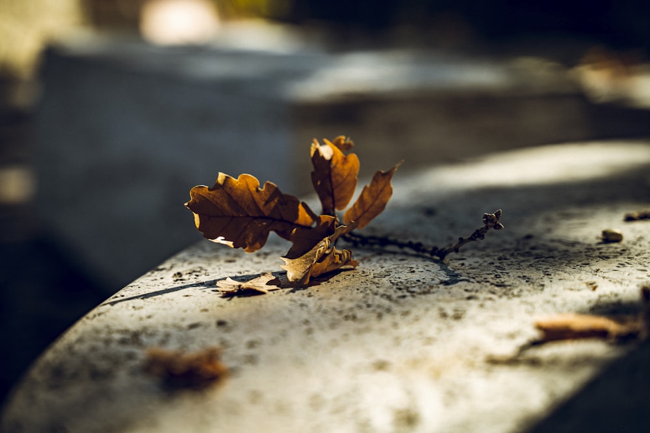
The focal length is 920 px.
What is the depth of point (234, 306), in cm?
38.6
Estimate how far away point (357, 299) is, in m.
0.388
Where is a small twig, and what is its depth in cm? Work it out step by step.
Position in the image: (425, 249)
Opposite edges: (343, 239), (502, 227)
Size in the image = √((502 − 343)² + (239 − 227)²) = 159 px
Real size ≈ 7.7 cm
Distance = focal length × real size ÷ size in the image = 920 × 7.7 ÷ 159 = 44.6 cm
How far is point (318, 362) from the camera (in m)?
0.344
